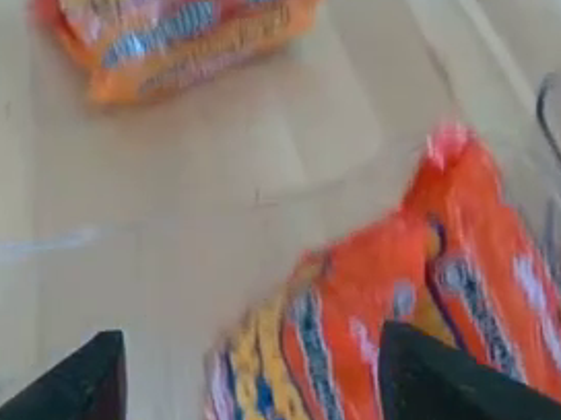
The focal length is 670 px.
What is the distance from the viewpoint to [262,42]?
370 mm

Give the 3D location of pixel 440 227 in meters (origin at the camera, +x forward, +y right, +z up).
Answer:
(0.201, 0.045, -0.005)

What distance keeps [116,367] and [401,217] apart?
0.133 m

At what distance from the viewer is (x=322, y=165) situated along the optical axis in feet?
1.162

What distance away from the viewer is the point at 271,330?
203 mm

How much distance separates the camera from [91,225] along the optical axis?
1.044 ft

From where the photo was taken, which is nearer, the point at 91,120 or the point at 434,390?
the point at 434,390

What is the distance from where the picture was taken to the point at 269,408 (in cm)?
19.4

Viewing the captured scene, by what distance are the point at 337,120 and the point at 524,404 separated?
30.4cm

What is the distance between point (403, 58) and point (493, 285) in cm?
24.6

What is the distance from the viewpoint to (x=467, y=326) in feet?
0.612

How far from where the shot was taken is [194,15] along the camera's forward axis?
0.351 meters

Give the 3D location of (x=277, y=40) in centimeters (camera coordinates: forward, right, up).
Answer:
(37.5, -0.3, 9.2)

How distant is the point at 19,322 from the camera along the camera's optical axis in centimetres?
28.2

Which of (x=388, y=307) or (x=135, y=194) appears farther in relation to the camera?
(x=135, y=194)

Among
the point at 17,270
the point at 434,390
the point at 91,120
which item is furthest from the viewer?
the point at 91,120

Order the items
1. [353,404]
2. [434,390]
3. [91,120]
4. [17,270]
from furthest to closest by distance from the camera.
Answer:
[91,120], [17,270], [353,404], [434,390]

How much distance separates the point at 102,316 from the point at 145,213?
60 mm

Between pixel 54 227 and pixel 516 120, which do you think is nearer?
pixel 54 227

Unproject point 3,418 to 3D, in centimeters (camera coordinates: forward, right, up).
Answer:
(7.0, -3.1, -2.3)

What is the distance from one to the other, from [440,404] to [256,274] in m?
0.227

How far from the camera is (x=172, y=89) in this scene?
1.234 ft

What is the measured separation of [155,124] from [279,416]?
0.699 ft
